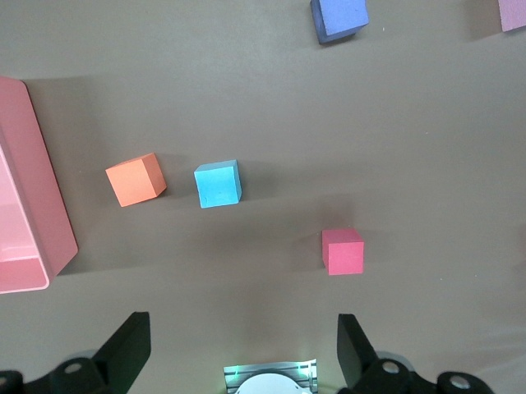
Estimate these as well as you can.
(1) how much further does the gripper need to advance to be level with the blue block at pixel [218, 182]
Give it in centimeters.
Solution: 32.7
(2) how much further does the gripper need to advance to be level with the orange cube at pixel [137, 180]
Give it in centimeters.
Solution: 32.3
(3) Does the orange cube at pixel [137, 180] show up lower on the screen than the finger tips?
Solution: no
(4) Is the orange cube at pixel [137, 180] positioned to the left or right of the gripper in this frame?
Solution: left
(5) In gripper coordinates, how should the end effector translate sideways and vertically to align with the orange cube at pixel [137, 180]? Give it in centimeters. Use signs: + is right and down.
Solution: -18.4, -6.5
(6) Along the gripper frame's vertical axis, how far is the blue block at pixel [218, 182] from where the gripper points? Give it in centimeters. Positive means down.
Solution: -6.1
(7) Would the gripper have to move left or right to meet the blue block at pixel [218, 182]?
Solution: left
